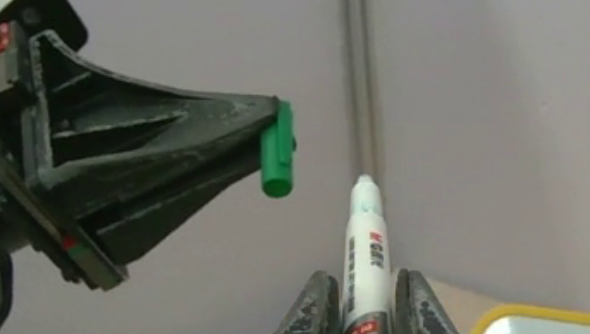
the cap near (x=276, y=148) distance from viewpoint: 10.4 inches.
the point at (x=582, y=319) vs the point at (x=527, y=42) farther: The point at (x=527, y=42).
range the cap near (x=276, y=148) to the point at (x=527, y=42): 23.8 inches.
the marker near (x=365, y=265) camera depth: 6.1 inches.
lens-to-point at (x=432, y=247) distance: 38.6 inches.
